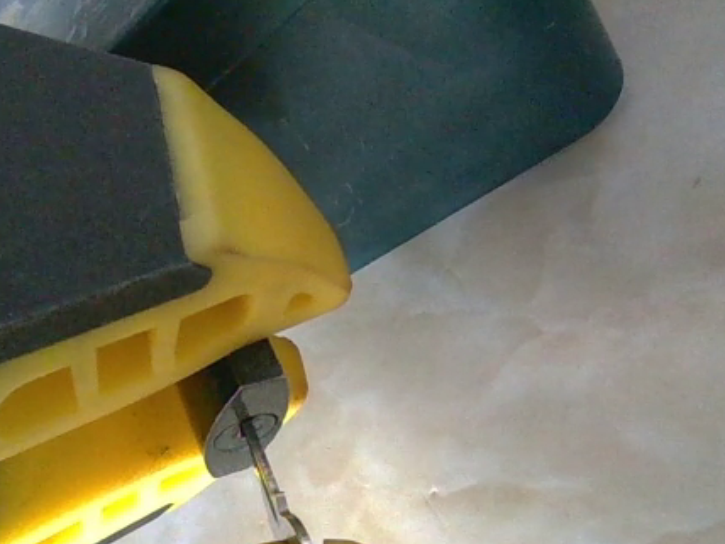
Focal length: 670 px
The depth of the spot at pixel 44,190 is 0.076 m.
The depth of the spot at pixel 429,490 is 0.129 m.
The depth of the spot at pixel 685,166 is 0.128 m.
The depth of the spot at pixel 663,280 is 0.121 m.
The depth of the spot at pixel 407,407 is 0.139 m.
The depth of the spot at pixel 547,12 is 0.115 m.
